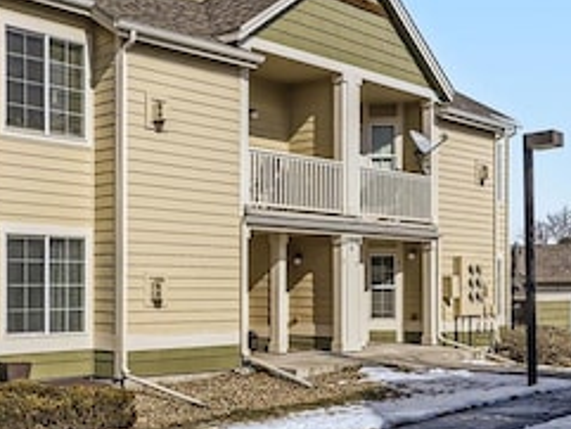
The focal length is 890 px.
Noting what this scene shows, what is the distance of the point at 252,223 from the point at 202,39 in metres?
3.67

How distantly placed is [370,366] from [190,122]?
6.27 meters

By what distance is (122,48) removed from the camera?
14579mm

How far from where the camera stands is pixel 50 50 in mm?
14292

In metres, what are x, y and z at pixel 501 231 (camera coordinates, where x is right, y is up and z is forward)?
(5.89, -0.47, 26.94)

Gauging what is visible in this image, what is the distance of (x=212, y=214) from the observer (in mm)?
16503

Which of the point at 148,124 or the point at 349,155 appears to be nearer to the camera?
the point at 148,124

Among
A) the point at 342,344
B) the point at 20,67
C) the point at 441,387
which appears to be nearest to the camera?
the point at 20,67

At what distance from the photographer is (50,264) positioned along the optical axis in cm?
1405

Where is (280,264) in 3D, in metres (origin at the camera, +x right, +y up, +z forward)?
(-0.15, -1.04, 18.91)

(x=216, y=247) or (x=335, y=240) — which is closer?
(x=216, y=247)

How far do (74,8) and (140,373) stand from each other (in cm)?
619

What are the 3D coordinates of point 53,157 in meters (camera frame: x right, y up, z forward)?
(-3.78, 0.94, 14.16)

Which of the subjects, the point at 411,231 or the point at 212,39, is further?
the point at 411,231

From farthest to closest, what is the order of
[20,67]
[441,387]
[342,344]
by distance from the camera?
[342,344] → [441,387] → [20,67]

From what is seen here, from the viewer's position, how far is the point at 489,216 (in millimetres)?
26378

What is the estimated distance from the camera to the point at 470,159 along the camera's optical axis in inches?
1012

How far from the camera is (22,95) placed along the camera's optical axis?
1376 cm

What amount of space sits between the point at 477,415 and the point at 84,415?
5718 millimetres

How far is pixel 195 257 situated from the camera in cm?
1607

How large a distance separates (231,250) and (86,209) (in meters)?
3.28

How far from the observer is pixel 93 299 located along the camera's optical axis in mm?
14725

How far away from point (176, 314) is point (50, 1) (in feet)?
18.9
